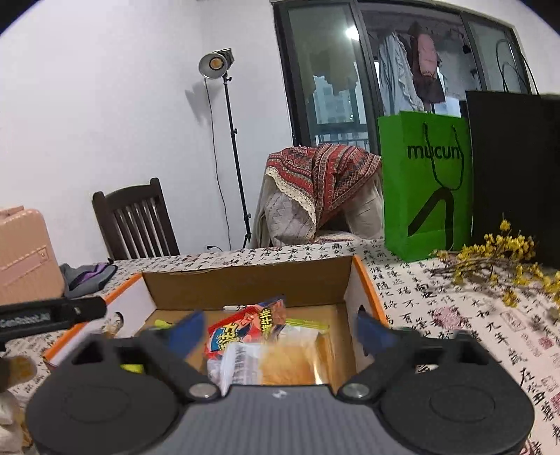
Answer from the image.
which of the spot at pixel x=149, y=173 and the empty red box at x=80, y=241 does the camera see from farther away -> No empty red box in this image
what depth is the box at x=245, y=277 at
(Unit: centimeters) -> 34.8 cm
Which one is less deep in the scene, the spot at pixel x=305, y=66 or the green paper bag? -> The green paper bag
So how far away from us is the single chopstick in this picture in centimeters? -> Not visible
quick check: the spot at pixel x=496, y=207 or the spot at pixel x=224, y=47 closer to cam? -> The spot at pixel x=496, y=207
